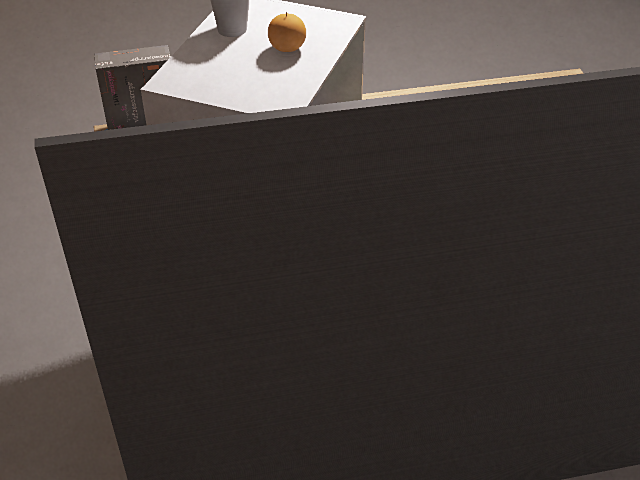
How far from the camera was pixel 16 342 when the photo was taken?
252.3 cm

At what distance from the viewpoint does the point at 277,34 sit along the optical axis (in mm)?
1701

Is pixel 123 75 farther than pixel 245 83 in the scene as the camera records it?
Yes

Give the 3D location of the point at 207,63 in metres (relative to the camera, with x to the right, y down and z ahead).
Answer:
(-0.224, -0.352, 1.717)

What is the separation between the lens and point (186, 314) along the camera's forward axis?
1492 millimetres

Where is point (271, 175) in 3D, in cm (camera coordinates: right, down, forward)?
(-7.4, -9.9, 132.0)

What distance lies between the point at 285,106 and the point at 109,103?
0.547 metres

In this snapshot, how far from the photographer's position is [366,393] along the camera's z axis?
1765mm

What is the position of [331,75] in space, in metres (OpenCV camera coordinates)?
(0.026, -0.378, 1.979)

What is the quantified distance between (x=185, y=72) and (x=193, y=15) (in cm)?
234.2

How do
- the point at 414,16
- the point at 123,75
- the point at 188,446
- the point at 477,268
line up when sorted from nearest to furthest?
1. the point at 477,268
2. the point at 188,446
3. the point at 123,75
4. the point at 414,16

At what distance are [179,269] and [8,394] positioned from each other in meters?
1.222

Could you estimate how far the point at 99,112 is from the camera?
336.1 cm

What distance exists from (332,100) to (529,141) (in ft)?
2.395

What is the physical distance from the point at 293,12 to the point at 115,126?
498 mm

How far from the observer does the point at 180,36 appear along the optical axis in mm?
3777

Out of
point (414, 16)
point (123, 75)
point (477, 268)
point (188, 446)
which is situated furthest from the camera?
point (414, 16)

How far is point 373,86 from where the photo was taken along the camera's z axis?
11.485ft

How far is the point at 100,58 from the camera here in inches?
75.80

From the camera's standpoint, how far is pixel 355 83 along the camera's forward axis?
6.463ft

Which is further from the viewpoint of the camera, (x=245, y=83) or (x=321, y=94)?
(x=321, y=94)

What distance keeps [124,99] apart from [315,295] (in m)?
0.747

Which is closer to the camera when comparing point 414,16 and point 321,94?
point 321,94
